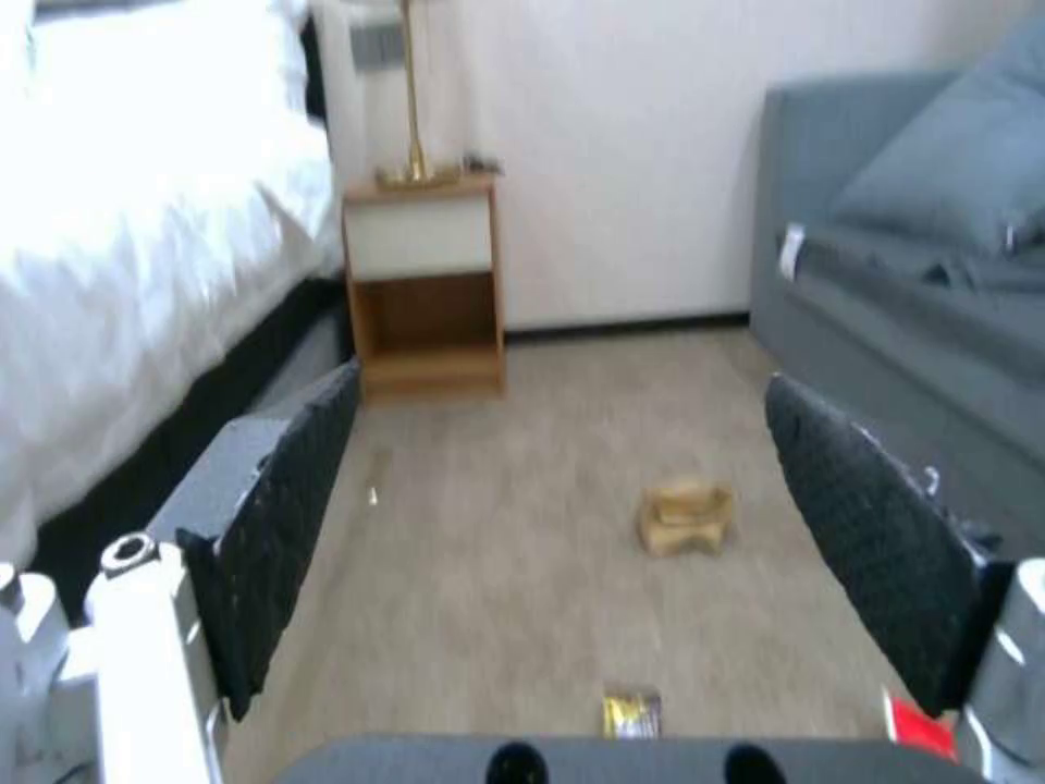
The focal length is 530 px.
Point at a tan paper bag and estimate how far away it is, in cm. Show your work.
Pixel: (685, 518)
Opposite edges: (636, 518), (732, 512)
Size in the image = √((732 − 636)² + (518 − 512)²) = 96 px
Actual size ≈ 17.4 cm
Depth = focal length × actual size / size in the image = 530 × 17.4 / 96 = 96.1 cm
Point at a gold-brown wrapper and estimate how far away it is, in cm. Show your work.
Pixel: (632, 710)
Opposite edges: (602, 712), (661, 712)
Size in the image = 661 − 602 = 59 px
Actual size ≈ 7.7 cm
Depth = focal length × actual size / size in the image = 530 × 7.7 / 59 = 69.2 cm
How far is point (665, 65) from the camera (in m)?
1.574
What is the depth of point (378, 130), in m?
1.580
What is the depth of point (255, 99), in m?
1.265
